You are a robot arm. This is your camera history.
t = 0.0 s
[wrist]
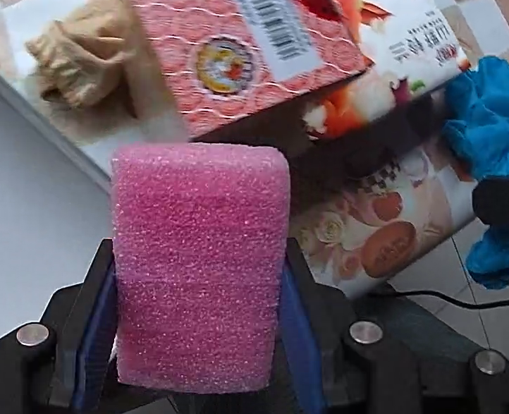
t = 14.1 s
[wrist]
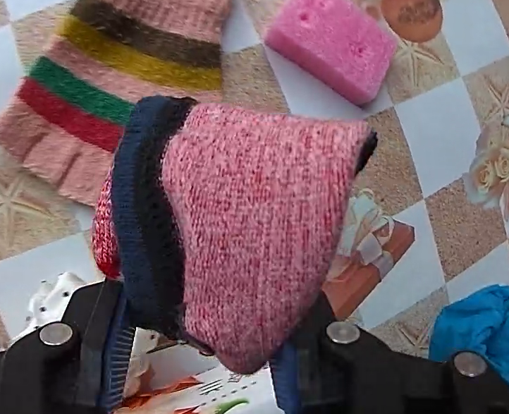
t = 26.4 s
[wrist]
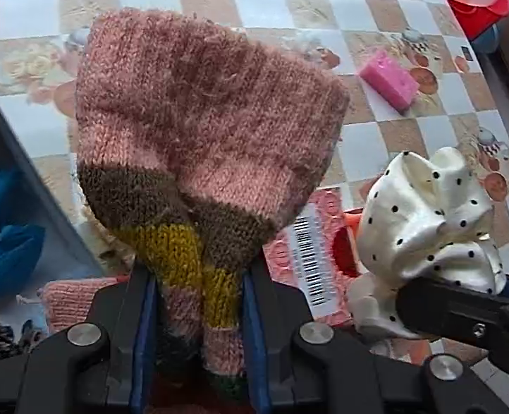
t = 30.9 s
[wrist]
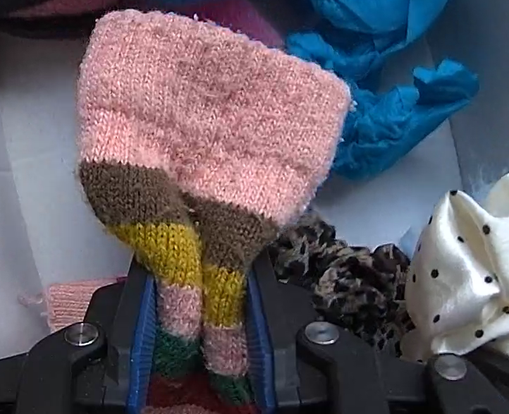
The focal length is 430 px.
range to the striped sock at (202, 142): 4.4 inches.
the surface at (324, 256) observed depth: 5.7 inches.
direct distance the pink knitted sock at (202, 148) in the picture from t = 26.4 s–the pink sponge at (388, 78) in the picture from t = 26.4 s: 16.6 inches.
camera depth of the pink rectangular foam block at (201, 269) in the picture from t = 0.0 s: 4.1 inches.
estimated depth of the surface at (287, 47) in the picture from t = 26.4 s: 18.1 inches.
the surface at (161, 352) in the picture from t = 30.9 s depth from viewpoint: 4.1 inches.
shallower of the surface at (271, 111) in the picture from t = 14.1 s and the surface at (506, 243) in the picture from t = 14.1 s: The surface at (271, 111) in the picture from t = 14.1 s.
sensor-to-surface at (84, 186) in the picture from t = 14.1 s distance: 8.3 inches.
